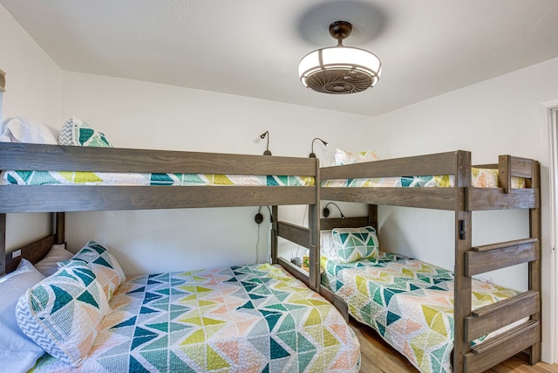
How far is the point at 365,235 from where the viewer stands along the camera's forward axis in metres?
3.20

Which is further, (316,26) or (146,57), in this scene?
(146,57)

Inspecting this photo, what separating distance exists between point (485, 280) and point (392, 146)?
1.80 meters

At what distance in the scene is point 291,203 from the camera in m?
1.88

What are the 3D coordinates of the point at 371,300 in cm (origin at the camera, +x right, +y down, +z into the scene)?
(85, 104, 237)

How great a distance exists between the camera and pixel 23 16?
1.59m

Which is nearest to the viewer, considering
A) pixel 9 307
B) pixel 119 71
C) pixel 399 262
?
pixel 9 307

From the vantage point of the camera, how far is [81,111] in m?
2.40

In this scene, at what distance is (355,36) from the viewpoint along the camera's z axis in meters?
1.75

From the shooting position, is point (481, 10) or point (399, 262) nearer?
point (481, 10)

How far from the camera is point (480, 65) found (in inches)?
85.6

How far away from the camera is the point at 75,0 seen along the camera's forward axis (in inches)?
57.4

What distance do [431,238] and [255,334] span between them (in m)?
2.38

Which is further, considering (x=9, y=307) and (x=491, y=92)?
(x=491, y=92)

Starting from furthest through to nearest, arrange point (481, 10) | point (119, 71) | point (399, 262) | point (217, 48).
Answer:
point (399, 262)
point (119, 71)
point (217, 48)
point (481, 10)

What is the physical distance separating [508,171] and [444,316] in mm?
1115

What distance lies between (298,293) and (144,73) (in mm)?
2361

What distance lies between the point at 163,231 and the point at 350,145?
8.47ft

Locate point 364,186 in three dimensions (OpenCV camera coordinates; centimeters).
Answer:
(78, 0, 239)

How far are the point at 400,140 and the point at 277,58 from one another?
2.09m

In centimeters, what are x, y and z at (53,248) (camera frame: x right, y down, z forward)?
(-184, 51, 212)

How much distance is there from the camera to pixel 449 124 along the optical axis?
2.79 metres

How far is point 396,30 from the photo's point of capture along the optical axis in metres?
1.68
